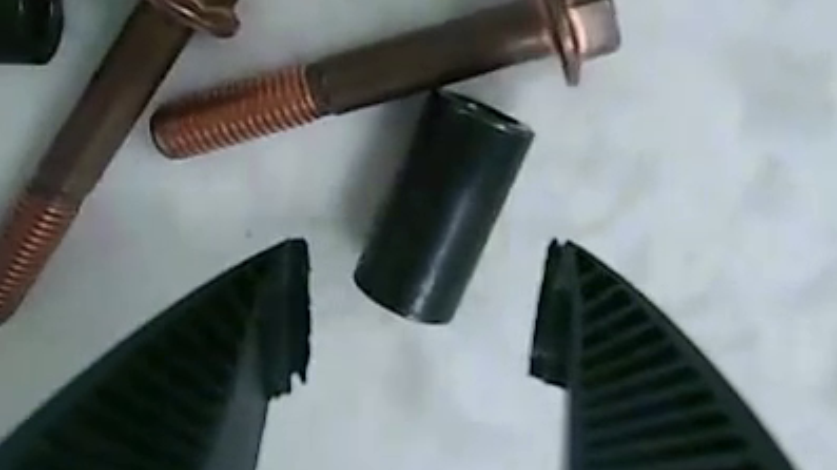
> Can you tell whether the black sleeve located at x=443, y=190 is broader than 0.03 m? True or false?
false
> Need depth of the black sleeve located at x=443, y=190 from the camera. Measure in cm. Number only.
14.2
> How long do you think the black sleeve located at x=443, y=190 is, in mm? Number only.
35
